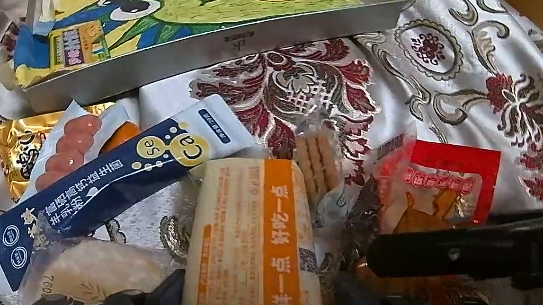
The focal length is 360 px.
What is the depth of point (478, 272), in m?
0.103
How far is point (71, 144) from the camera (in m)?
0.203
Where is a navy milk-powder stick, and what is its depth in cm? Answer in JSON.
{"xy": [107, 194], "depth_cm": 17.1}
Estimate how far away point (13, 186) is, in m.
0.199
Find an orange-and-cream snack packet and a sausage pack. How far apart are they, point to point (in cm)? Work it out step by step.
Orange-and-cream snack packet: pixel (253, 270), depth: about 13.5 cm
Sausage pack: pixel (69, 147), depth: about 20.2 cm
Offset in the image plane: about 13.5 cm
Depth offset = 20.2 - 13.5 = 6.7 cm
Distance = sqrt(offset in the image plane^2 + depth offset^2) = sqrt(13.5^2 + 6.7^2) = 15.1 cm
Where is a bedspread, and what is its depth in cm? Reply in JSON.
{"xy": [471, 66], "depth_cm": 28.4}
